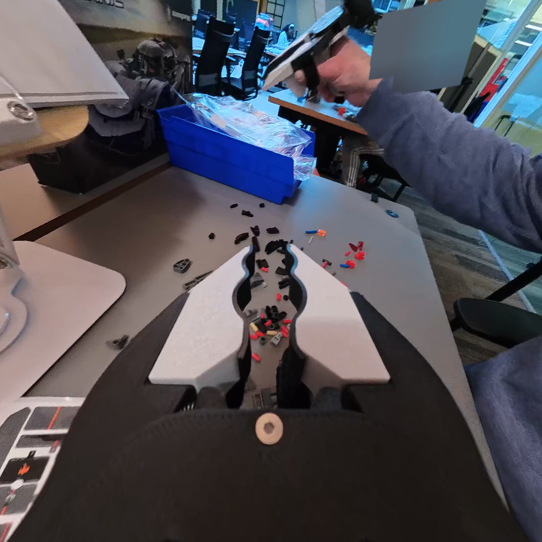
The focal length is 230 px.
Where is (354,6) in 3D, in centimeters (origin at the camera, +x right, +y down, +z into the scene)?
(12.2, -38.5, 33.1)

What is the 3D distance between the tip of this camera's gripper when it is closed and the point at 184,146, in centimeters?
42.8

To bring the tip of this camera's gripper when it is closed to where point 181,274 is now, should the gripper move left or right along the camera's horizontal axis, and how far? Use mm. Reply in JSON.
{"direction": "left", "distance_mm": 122}

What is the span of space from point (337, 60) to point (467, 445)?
1.689 ft

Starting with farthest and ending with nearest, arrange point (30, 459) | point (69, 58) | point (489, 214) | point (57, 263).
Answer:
1. point (489, 214)
2. point (57, 263)
3. point (69, 58)
4. point (30, 459)

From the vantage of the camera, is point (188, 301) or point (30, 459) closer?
point (188, 301)

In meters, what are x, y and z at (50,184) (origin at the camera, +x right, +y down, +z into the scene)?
(-0.357, -0.140, 0.368)

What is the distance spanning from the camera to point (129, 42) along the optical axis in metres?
0.365

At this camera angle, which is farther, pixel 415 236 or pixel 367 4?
pixel 415 236

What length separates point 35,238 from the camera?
298 mm

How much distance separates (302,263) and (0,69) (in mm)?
246

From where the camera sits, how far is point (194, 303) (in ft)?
0.290

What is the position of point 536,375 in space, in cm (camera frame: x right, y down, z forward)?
(27.3, 10.8, 23.4)

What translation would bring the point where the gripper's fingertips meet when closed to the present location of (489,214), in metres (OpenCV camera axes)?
(0.363, -0.078, 0.226)

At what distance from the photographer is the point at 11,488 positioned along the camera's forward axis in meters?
0.152

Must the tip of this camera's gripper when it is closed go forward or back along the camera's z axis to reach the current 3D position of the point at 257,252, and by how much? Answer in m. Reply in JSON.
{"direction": "forward", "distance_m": 0.218}

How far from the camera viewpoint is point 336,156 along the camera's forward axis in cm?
238.5

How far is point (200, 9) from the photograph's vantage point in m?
4.871

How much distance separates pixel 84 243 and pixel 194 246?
0.142 m

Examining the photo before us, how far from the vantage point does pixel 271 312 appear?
287mm

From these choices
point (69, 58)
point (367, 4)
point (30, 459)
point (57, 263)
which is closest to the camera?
point (30, 459)

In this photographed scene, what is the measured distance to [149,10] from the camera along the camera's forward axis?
0.379 meters

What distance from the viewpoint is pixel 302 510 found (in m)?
0.039

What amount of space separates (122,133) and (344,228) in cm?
45.6

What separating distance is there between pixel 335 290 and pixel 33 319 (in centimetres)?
29.8

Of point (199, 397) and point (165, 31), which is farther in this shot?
point (165, 31)

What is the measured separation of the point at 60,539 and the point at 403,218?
26.33 inches
